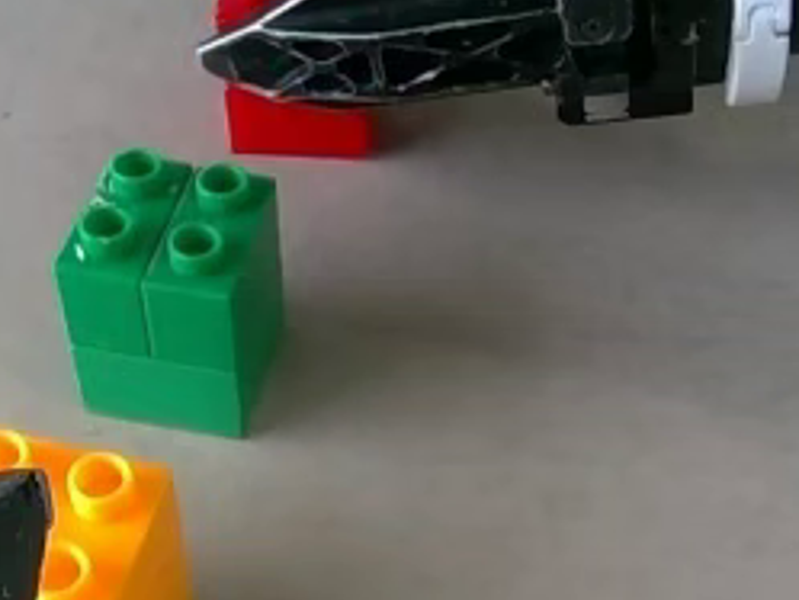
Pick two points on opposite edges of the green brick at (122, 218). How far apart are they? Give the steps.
Actual size ≈ 3.6 cm
Opposite edges: (93, 345), (139, 148)
Size in pixels = √((139 - 93)² + (345 - 148)²) = 202 px
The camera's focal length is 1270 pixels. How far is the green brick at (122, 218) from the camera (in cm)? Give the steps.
Depth = focal length × actual size / size in pixels = 1270 × 3.6 / 202 = 22.6 cm
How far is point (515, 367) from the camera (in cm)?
24.0
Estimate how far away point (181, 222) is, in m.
0.211
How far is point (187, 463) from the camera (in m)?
0.224
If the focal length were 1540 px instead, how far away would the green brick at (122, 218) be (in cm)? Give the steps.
Depth = focal length × actual size / size in pixels = 1540 × 3.6 / 202 = 27.4 cm
